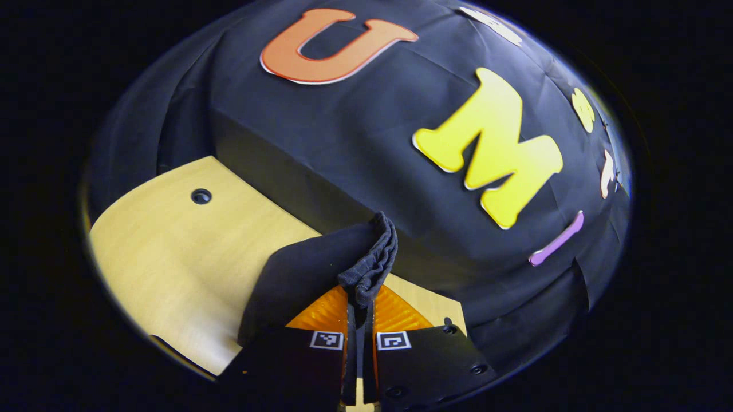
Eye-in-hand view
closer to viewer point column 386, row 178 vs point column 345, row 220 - point column 386, row 178
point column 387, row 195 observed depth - 37.8 cm
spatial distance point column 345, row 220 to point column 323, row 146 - 19.8 cm
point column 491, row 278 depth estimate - 47.6 cm
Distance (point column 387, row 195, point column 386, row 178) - 4.0 cm
